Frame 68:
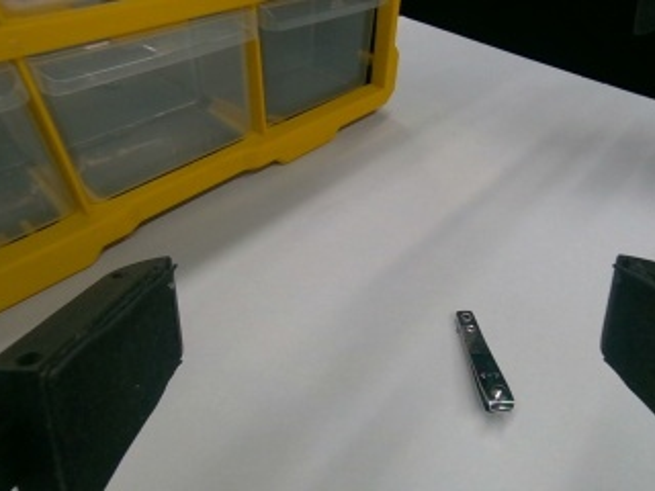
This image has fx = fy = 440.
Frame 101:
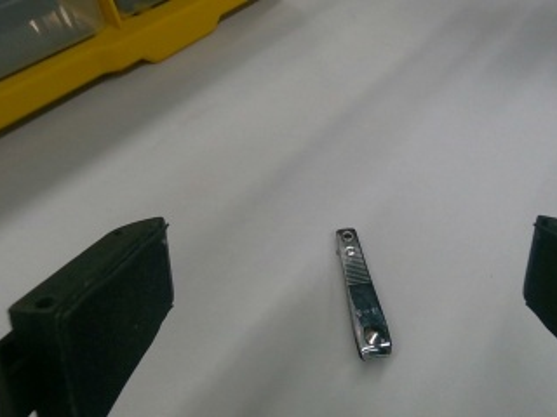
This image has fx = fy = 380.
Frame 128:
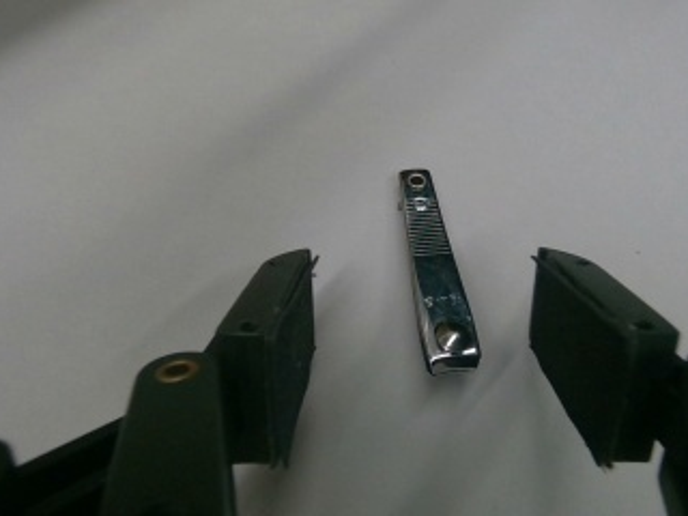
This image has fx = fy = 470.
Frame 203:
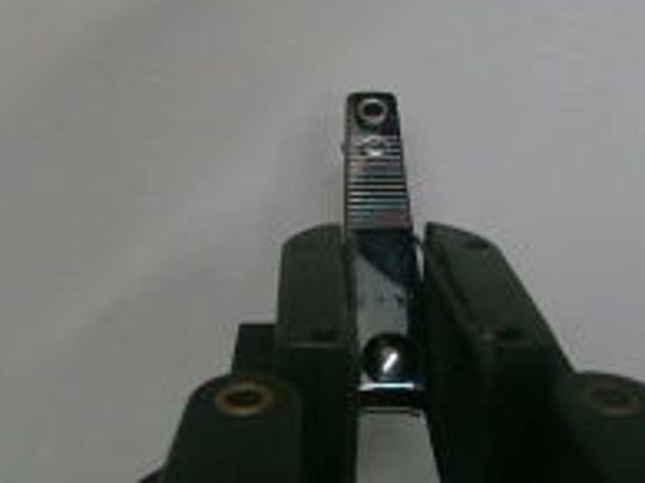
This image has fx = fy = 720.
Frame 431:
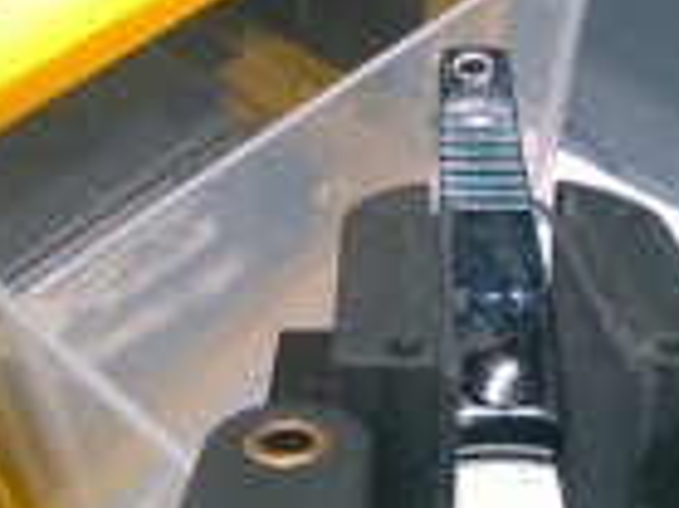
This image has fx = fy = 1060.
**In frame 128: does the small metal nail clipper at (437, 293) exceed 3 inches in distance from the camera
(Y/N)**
Y

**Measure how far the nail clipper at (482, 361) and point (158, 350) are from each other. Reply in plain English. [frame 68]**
Somewhere around 6.3 inches.

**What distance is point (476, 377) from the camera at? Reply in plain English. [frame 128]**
Close to 4.3 inches.

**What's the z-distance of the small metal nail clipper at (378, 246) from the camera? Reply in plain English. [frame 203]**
About 3.8 inches from the camera.

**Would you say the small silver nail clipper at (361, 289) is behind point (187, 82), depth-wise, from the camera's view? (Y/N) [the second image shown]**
N

